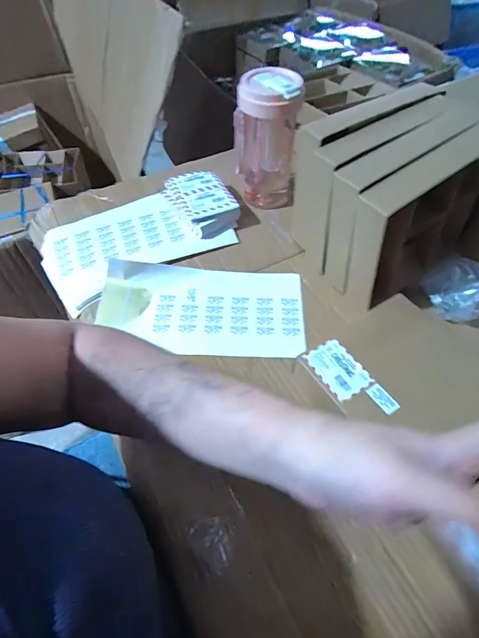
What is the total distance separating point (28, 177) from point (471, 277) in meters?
1.107

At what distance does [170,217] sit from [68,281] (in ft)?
0.578

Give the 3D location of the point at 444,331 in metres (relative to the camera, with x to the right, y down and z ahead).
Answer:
(0.250, 0.015, 0.446)

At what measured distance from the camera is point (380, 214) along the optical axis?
1.157 feet

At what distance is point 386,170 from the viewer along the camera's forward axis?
379mm

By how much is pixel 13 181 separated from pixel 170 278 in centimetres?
78.7

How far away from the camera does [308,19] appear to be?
1.393m

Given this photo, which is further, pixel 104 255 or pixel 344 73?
pixel 344 73

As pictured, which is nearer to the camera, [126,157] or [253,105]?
[253,105]

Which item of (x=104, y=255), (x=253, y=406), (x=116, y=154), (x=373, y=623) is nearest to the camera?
(x=253, y=406)

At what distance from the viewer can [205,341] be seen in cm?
45.5

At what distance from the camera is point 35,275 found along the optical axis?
26.63 inches

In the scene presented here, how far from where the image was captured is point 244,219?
558 millimetres

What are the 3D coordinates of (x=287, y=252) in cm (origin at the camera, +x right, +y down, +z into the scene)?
(7.2, -10.0, 54.4)

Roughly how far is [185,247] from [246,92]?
0.218 meters

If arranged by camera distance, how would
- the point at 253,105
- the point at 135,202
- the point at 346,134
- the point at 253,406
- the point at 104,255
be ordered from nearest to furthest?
the point at 253,406 < the point at 346,134 < the point at 253,105 < the point at 104,255 < the point at 135,202

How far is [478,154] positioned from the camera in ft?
1.218

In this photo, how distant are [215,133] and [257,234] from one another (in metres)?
0.916

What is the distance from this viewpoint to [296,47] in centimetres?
123.2

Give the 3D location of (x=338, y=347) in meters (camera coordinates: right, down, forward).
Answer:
(0.109, 0.031, 0.401)

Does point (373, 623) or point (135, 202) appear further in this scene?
point (135, 202)

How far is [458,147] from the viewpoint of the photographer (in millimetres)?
384

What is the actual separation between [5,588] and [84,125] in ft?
4.209
